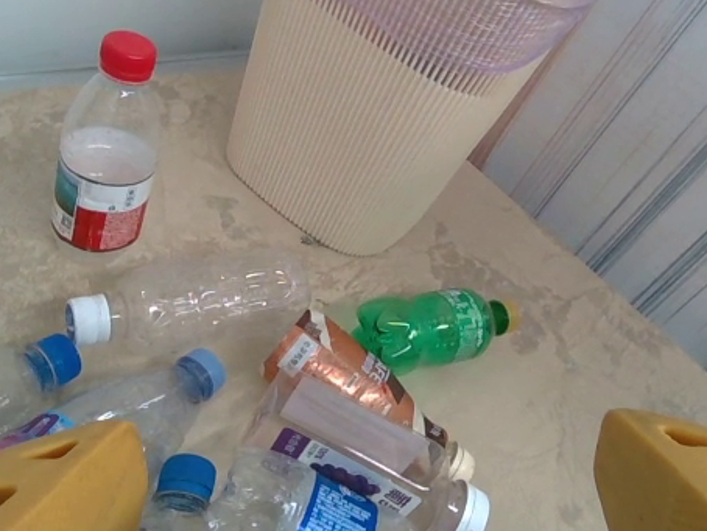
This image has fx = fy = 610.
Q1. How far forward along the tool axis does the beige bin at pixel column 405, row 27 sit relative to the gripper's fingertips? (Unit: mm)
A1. 370

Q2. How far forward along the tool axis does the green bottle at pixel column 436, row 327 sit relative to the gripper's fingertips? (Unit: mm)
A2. 320

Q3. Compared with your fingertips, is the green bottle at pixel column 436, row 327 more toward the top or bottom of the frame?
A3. top

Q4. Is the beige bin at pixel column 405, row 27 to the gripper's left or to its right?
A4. right

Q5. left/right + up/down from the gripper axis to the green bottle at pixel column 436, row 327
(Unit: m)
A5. 0.057 to the right, then 0.213 down

